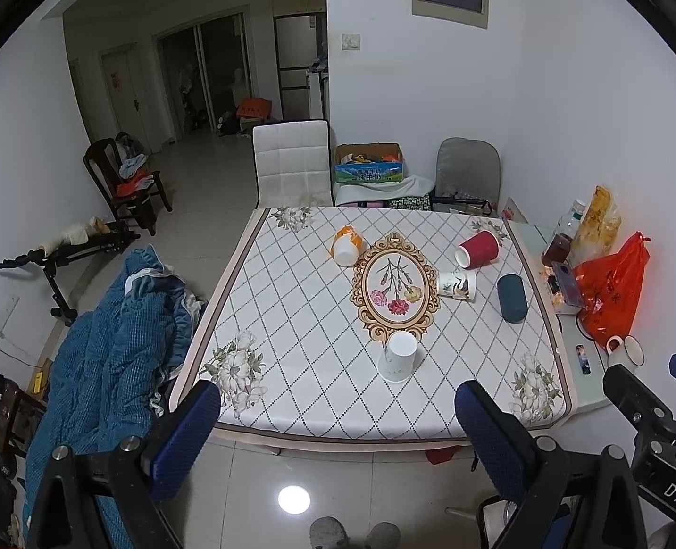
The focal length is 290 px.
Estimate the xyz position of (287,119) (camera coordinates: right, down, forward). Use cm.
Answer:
(-66.7, -211.5, 348.9)

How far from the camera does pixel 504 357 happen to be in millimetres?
498

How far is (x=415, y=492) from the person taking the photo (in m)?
0.815

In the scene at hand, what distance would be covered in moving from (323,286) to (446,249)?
0.341 meters

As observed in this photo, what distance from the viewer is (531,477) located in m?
0.052

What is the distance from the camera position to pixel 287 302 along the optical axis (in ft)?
2.016

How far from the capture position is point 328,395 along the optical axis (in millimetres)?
467

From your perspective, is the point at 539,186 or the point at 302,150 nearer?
the point at 539,186

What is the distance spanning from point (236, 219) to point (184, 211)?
0.578 meters

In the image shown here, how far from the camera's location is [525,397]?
43.3cm

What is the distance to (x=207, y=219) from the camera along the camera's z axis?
205.0cm

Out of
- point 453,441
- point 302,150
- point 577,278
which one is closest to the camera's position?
point 453,441

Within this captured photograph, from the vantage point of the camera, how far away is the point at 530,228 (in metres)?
0.819

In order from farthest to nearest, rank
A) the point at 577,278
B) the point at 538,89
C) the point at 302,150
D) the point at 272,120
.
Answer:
the point at 272,120, the point at 302,150, the point at 538,89, the point at 577,278

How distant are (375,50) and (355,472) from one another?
1.750m

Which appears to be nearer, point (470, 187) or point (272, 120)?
point (470, 187)

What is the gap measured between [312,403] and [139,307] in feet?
2.474

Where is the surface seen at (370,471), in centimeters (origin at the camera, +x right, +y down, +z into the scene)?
(12.1, 72.4, 88.6)

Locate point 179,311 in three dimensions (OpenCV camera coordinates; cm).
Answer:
(-59.5, 13.2, 96.3)

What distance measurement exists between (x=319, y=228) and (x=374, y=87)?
867mm

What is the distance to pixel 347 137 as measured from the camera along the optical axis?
1365 millimetres

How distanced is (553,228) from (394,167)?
742 millimetres
